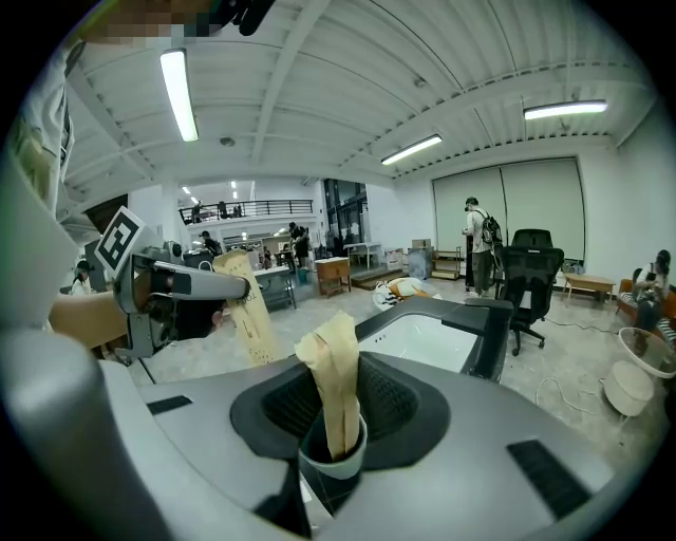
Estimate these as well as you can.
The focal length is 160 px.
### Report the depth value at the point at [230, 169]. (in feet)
The point at [230, 169] has a depth from the camera of 8 feet.

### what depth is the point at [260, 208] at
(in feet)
Measured from the camera, the point at [260, 208] is 15 feet away.

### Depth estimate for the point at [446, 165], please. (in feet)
The distance from the camera to the point at [446, 165] is 11 feet.

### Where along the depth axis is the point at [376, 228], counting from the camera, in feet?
The distance from the camera to the point at [376, 228] comes out to 18 feet.

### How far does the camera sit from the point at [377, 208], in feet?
The camera is separated from the point at [377, 208] by 18 feet.

